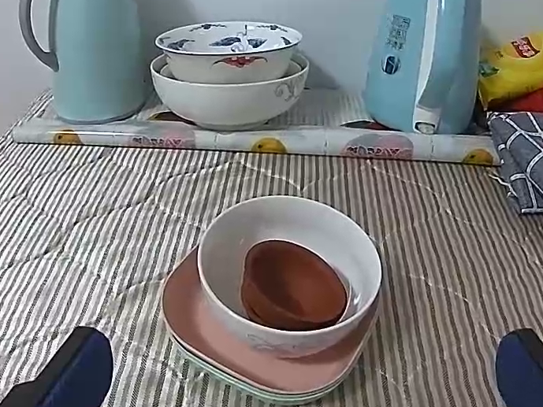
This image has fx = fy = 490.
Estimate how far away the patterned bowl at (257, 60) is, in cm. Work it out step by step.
Physical size ≈ 14.8 cm
Edge pixels: (160, 50), (291, 53)
Size in the image = sqrt((291 - 160)^2 + (53 - 50)^2) = 131 px
Distance from the camera = focal length * physical size / size in the image = 490 * 14.8 / 131 = 55.4 cm
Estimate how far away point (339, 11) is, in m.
0.649
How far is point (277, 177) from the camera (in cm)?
51.9
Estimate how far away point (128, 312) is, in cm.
36.4
